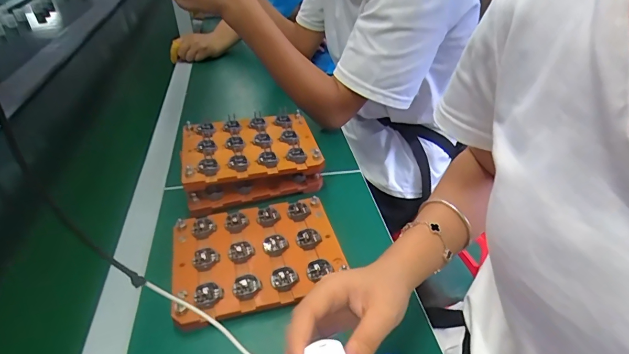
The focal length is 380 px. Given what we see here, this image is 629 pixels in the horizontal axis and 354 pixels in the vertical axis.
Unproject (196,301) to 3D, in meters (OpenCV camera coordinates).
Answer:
(-0.119, 0.126, 0.387)

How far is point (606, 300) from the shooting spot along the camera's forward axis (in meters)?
0.175

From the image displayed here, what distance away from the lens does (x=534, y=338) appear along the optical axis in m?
0.226

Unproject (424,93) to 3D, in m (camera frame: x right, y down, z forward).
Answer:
(0.202, -0.153, 0.699)

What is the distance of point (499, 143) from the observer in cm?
25.3

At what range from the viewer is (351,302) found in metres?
0.282

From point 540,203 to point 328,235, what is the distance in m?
0.284

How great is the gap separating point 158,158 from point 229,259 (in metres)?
0.704

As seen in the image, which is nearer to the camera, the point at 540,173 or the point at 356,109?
the point at 540,173

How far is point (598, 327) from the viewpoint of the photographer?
178mm

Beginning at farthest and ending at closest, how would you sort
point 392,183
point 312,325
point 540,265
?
point 392,183 → point 312,325 → point 540,265

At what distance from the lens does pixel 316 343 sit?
238 mm

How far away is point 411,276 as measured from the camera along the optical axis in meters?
0.324

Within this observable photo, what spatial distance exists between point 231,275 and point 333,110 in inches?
13.09

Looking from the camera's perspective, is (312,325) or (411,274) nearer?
(312,325)

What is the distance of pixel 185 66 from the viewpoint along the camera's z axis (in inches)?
37.32

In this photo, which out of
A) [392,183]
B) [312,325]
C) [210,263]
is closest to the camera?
[312,325]

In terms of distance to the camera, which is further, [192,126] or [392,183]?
[392,183]

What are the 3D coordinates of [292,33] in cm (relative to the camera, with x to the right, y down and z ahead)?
(-5.0, -32.8, 87.3)

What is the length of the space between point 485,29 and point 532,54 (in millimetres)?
44

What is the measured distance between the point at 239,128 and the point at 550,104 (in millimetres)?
446

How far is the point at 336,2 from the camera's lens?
0.794 metres

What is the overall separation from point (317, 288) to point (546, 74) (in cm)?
19.8
